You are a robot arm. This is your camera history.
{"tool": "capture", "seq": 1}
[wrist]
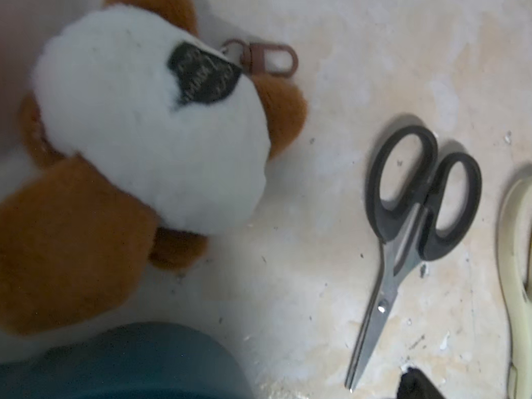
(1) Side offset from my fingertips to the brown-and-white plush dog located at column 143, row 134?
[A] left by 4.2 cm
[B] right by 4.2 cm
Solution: A
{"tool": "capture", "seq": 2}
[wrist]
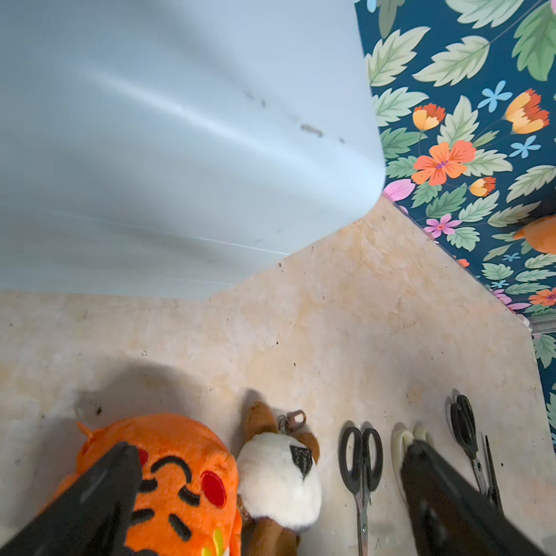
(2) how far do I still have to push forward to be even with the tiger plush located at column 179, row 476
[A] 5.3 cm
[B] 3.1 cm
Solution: B
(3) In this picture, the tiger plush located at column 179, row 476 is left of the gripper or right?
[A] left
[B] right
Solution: A
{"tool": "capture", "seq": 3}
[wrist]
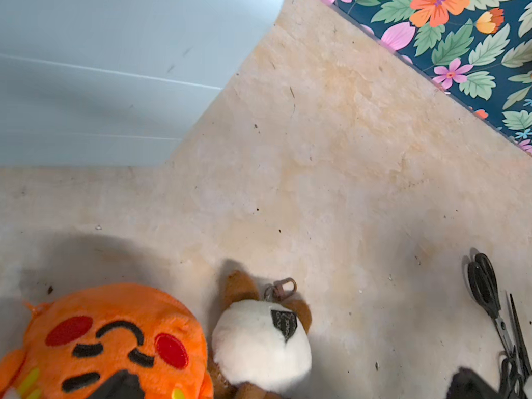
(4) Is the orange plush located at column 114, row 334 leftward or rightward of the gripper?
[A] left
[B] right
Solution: A
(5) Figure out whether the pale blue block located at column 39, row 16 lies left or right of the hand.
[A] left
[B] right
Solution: A
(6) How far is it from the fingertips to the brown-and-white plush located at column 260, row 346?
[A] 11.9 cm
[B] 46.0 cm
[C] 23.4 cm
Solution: A
